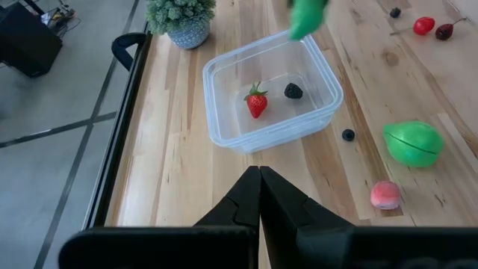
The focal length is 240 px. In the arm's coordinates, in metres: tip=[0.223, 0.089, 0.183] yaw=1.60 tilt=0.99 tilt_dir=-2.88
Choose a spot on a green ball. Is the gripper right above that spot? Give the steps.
Green ball: pixel (412, 143)
Spot straight below the gripper: (312, 249)
Offset right in the picture: about 0.117 m
Offset up in the picture: about 0.084 m
Picture right, in the arm's axes = (cos(yaw), sin(yaw)) = (cos(1.60), sin(1.60)) = (-0.029, 1.000)
Picture up, in the arm's axes = (-sin(yaw), cos(yaw)) = (-1.000, -0.029)
Move = offset right * picture right + offset up * picture up = 0.117 * (-0.029, 1.000) + 0.084 * (-1.000, -0.029) = (-0.087, 0.115) m
Goal = tip + move = (0.223, 0.089) + (-0.087, 0.115) = (0.136, 0.204) m
Distance to move = sqrt((-0.087)^2 + 0.115^2) = 0.144 m
Lined up (within 0.02 m)? 0.144 >= 0.02, so no
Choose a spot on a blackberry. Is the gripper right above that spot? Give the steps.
Blackberry: pixel (293, 91)
Spot straight below the gripper: (312, 249)
Offset right in the picture: about 0.010 m, after correcting for the viewing angle (in raw pixels, the point is left of the landing spot)
Offset up in the picture: about 0.212 m
Picture right, in the arm's axes = (cos(yaw), sin(yaw)) = (cos(1.60), sin(1.60)) = (-0.029, 1.000)
Picture up, in the arm's axes = (-sin(yaw), cos(yaw)) = (-1.000, -0.029)
Move = offset right * picture right + offset up * picture up = 0.010 * (-0.029, 1.000) + 0.212 * (-1.000, -0.029) = (-0.212, 0.004) m
Goal = tip + move = (0.223, 0.089) + (-0.212, 0.004) = (0.011, 0.093) m
Distance to move = sqrt((-0.212)^2 + 0.004^2) = 0.212 m
Lined up (within 0.02 m)? 0.212 >= 0.02, so no
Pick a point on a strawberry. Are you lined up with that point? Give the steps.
Strawberry: pixel (256, 101)
Spot straight below the gripper: (312, 249)
Offset right in the picture: about -0.044 m
Offset up in the picture: about 0.200 m
Picture right, in the arm's axes = (cos(yaw), sin(yaw)) = (cos(1.60), sin(1.60)) = (-0.029, 1.000)
Picture up, in the arm's axes = (-sin(yaw), cos(yaw)) = (-1.000, -0.029)
Move = offset right * picture right + offset up * picture up = -0.044 * (-0.029, 1.000) + 0.200 * (-1.000, -0.029) = (-0.199, -0.050) m
Goal = tip + move = (0.223, 0.089) + (-0.199, -0.050) = (0.024, 0.039) m
Distance to move = sqrt((-0.199)^2 + (-0.050)^2) = 0.205 m
Lined up (within 0.02 m)? 0.205 >= 0.02, so no
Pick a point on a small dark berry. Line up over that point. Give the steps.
Small dark berry: pixel (349, 134)
Spot straight below the gripper: (312, 249)
Offset right in the picture: about 0.068 m
Offset up in the picture: about 0.130 m
Picture right, in the arm's axes = (cos(yaw), sin(yaw)) = (cos(1.60), sin(1.60)) = (-0.029, 1.000)
Picture up, in the arm's axes = (-sin(yaw), cos(yaw)) = (-1.000, -0.029)
Move = offset right * picture right + offset up * picture up = 0.068 * (-0.029, 1.000) + 0.130 * (-1.000, -0.029) = (-0.132, 0.064) m
Goal = tip + move = (0.223, 0.089) + (-0.132, 0.064) = (0.091, 0.153) m
Distance to move = sqrt((-0.132)^2 + 0.064^2) = 0.147 m
Already lined up (within 0.02 m)? 0.147 >= 0.02, so no
